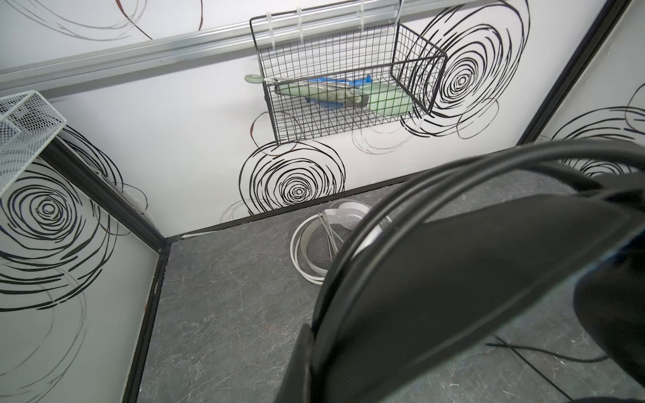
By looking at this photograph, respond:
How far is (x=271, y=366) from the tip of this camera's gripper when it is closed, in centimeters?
42.7

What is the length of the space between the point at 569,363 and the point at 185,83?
847mm

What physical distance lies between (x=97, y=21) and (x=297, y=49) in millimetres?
311

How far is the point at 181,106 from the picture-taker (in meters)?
0.46

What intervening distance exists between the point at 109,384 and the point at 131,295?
0.17 meters

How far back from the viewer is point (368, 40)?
424mm

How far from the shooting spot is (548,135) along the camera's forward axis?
68.9 cm

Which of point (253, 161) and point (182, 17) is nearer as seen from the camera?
point (182, 17)

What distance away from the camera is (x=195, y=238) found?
25.34 inches

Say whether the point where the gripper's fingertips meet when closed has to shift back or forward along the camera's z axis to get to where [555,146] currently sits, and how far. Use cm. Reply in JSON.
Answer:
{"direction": "back", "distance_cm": 2.4}

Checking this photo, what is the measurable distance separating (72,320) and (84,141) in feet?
1.09

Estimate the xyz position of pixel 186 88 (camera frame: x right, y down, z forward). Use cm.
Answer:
(-26.3, -21.4, 44.1)

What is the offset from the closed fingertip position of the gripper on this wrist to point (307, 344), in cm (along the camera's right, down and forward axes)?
(-0.4, -0.5, -1.5)

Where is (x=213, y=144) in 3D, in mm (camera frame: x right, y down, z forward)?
(-255, -135, 535)

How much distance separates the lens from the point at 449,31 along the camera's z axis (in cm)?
47.5

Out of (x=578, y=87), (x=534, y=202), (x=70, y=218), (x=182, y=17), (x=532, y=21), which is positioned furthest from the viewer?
(x=578, y=87)

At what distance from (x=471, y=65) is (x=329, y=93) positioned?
17.51 inches

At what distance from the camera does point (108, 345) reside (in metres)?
0.46

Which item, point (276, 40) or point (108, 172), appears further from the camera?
point (108, 172)

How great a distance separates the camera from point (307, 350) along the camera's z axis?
0.08m

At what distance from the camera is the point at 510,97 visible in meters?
0.63

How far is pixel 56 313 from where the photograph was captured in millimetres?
391

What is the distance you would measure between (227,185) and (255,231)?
0.14 m

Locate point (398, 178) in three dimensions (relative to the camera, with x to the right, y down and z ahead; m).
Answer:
(0.252, -0.079, 0.725)

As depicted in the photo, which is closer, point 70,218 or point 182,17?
point 182,17

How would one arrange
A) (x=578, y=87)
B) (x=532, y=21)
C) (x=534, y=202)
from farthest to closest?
(x=578, y=87)
(x=532, y=21)
(x=534, y=202)

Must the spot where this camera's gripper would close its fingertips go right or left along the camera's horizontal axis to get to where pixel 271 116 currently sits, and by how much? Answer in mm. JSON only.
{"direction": "left", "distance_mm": 68}
